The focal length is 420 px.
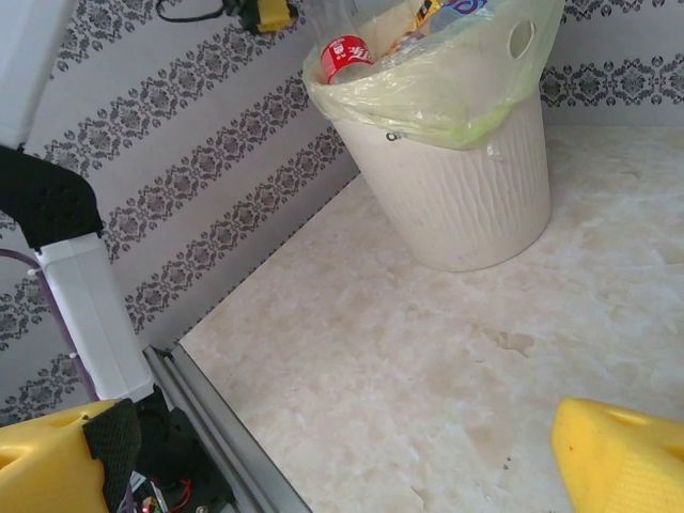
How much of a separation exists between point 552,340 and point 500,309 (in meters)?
0.072

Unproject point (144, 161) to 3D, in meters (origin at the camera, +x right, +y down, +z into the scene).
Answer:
(-0.341, -0.171, 0.723)

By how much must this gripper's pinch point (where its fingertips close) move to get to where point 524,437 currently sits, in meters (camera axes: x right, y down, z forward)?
(0.171, 0.132, 0.301)

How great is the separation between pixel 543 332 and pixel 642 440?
1.416 feet

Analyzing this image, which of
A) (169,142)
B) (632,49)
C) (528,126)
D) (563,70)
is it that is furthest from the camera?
(169,142)

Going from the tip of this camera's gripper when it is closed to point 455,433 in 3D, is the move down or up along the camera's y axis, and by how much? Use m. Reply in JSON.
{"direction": "down", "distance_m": 0.140}

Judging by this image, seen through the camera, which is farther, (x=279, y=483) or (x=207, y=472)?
(x=207, y=472)

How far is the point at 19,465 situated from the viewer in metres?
0.064

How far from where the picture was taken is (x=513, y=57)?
40.5cm

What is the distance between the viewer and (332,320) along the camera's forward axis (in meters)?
0.629

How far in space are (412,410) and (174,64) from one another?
666 mm

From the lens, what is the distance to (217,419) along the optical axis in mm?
592

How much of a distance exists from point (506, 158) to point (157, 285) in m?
0.642

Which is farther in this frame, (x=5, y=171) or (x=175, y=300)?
(x=175, y=300)

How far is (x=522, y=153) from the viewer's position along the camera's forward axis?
1.547ft

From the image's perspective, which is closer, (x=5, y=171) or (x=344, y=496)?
(x=5, y=171)

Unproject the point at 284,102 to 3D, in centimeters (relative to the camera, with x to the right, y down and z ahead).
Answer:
(-11.7, -32.3, 85.1)

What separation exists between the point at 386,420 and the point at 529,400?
0.503 ft

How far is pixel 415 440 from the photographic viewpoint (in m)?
0.439

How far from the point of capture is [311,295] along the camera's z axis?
69.5 cm

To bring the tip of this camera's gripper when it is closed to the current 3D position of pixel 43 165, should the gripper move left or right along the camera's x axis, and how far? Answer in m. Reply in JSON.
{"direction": "left", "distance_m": 0.255}

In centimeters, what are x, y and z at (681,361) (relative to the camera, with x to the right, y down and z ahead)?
(31.1, 9.2, 38.1)

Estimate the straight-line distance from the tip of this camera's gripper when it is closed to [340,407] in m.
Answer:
0.441

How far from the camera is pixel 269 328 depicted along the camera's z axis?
68.1 cm

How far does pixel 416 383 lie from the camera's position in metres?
0.488

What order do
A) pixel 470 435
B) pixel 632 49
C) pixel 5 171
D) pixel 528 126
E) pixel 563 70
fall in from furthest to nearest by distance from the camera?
pixel 563 70 → pixel 632 49 → pixel 528 126 → pixel 470 435 → pixel 5 171

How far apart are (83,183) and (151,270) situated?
42.6 cm
